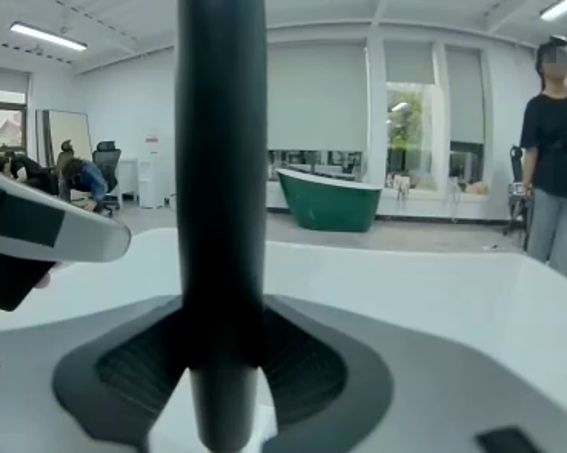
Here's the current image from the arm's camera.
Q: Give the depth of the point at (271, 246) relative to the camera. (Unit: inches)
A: around 29.9 inches
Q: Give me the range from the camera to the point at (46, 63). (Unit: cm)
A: around 198.5 centimeters
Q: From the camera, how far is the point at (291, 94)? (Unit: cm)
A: around 290.6 centimeters
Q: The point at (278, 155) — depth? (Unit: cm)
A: around 321.5 centimeters
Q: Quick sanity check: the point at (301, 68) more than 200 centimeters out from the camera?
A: yes
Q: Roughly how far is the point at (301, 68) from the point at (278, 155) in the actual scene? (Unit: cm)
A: around 129.4 centimeters
